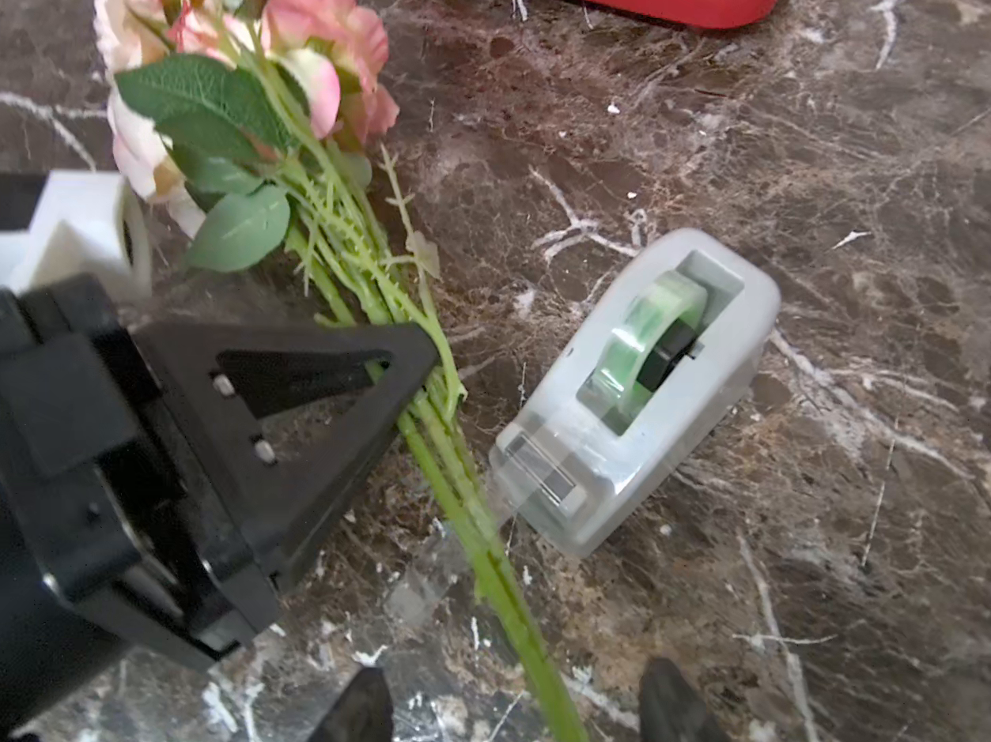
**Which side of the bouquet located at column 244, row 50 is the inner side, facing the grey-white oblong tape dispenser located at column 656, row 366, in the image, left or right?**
Right

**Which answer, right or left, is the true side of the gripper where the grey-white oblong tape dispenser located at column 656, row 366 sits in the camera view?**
Right

